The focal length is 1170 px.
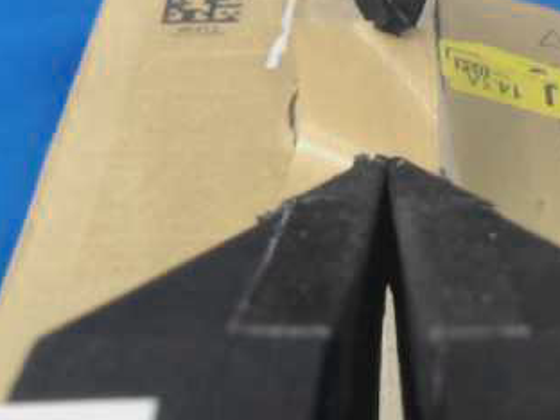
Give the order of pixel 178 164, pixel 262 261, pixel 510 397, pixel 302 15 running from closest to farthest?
pixel 510 397 → pixel 262 261 → pixel 178 164 → pixel 302 15

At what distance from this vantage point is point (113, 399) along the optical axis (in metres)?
0.090

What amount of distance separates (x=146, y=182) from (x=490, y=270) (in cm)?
27.9

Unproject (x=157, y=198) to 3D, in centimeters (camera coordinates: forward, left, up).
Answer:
(37.0, 3.8, 0.4)

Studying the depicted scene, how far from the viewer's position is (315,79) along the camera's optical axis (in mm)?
400

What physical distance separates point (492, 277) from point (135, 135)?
299 mm

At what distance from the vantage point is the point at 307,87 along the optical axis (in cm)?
39.8

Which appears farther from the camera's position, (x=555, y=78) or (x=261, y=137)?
(x=555, y=78)

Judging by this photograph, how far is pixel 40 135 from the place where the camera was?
0.554 metres

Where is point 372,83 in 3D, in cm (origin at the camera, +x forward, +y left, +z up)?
(39.2, -3.1, 4.3)

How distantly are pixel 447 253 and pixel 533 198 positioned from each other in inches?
11.49

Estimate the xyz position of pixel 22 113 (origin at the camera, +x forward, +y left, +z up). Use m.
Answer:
(0.564, 0.121, 0.046)

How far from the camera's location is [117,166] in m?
0.381

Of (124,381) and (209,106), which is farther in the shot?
(209,106)

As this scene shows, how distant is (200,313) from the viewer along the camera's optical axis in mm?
105

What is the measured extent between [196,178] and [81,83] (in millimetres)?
66

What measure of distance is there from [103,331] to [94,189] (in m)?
0.275

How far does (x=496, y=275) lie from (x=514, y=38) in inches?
14.63

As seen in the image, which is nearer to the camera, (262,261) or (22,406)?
(22,406)

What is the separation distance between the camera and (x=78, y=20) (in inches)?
24.66

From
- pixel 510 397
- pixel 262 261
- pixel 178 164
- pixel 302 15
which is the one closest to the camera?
pixel 510 397

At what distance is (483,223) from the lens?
0.392 feet

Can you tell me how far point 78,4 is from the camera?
0.638 metres
